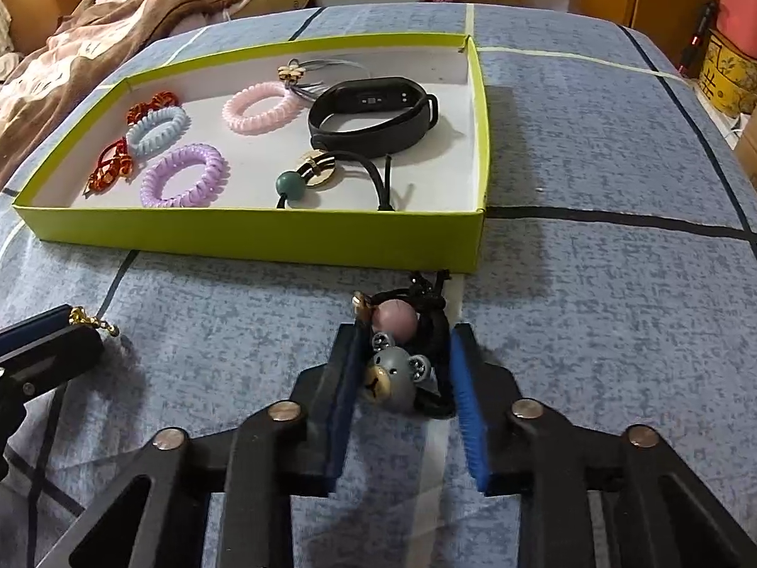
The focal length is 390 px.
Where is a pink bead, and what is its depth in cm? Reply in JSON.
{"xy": [395, 318], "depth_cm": 11.6}
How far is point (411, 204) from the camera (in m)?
0.16
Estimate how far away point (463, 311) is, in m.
0.13
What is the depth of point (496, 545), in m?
0.08
